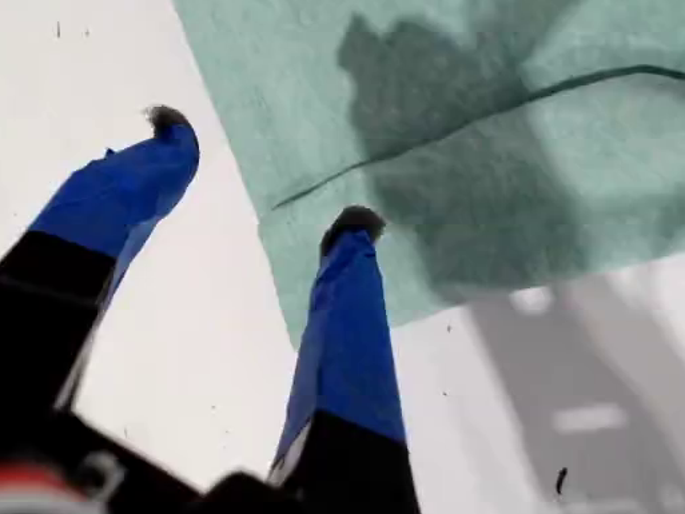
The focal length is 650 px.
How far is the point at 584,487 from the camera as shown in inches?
9.62

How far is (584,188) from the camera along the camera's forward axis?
211 mm

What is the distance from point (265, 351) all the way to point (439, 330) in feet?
0.299

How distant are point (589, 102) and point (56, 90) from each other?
0.831 ft

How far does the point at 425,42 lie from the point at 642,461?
16.3 cm

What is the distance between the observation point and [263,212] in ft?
0.927

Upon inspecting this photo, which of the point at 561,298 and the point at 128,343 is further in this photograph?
the point at 128,343

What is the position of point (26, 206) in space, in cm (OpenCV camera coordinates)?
(-18.0, -2.9, 37.0)

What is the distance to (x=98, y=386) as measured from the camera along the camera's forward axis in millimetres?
384

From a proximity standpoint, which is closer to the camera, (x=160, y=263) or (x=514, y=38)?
(x=514, y=38)

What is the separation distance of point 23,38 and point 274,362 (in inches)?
8.09

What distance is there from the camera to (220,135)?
0.927 feet

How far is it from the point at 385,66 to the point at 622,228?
98 millimetres

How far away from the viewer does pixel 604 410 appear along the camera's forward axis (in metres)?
0.232

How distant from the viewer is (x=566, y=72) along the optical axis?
0.688 ft

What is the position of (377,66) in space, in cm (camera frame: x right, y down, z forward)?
(1.2, -6.9, 23.8)

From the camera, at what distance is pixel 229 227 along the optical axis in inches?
11.65

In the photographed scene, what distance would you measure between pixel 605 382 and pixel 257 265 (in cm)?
15.0

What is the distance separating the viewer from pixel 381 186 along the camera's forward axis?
0.813 ft

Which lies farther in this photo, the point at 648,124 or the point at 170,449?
the point at 170,449

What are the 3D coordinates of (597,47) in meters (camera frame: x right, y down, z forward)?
(0.077, -0.063, 0.203)
